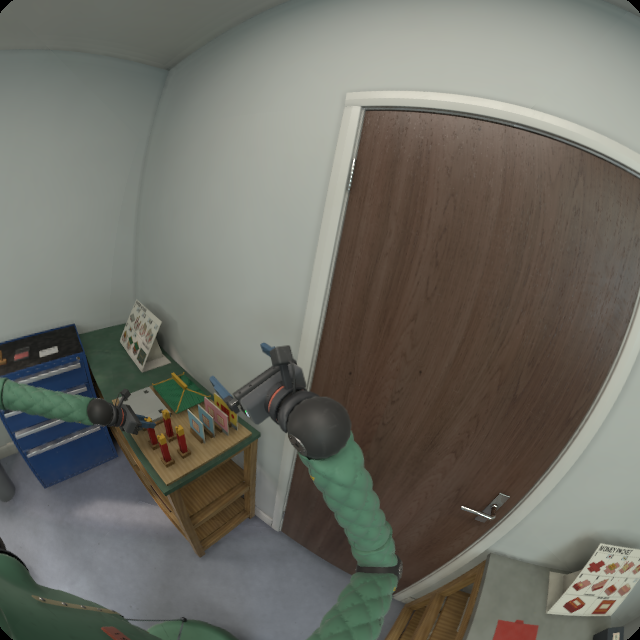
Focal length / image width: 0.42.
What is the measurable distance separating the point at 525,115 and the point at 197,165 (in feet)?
4.013

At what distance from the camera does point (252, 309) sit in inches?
36.63

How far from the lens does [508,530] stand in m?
0.514

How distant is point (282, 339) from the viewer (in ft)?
2.876

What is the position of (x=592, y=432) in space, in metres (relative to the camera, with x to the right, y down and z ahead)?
(0.678, 0.280, 0.371)

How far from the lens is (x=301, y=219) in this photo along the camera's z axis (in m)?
0.743

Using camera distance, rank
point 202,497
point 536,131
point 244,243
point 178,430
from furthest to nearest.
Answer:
point 202,497 > point 244,243 > point 178,430 > point 536,131

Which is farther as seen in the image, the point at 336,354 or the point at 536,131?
the point at 336,354

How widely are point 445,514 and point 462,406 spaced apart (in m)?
0.435

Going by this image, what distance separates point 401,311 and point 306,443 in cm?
43.3

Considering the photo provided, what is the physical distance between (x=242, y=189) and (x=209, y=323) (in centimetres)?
58.5

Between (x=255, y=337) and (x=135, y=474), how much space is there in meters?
1.462

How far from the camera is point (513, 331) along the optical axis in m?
0.493

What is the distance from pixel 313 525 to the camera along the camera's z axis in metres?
1.044

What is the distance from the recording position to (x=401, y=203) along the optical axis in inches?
22.87

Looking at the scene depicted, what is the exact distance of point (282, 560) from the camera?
105.7cm

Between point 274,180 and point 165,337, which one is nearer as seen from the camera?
point 274,180

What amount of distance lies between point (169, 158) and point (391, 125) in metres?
1.232

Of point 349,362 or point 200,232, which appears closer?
point 349,362

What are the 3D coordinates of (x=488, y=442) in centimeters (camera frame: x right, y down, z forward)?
(44.5, 32.4, 55.8)

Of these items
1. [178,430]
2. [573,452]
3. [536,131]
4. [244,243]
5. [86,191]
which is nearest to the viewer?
[536,131]

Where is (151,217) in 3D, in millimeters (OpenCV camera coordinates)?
(-1022, -622, 1317)

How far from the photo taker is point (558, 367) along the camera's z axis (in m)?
0.436
